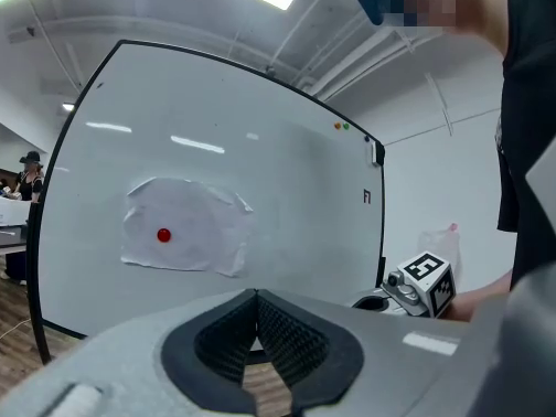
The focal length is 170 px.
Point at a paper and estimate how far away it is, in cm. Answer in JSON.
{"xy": [183, 226], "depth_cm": 38.2}
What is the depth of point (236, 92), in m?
0.470
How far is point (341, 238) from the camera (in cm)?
56.6
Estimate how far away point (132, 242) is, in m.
0.337
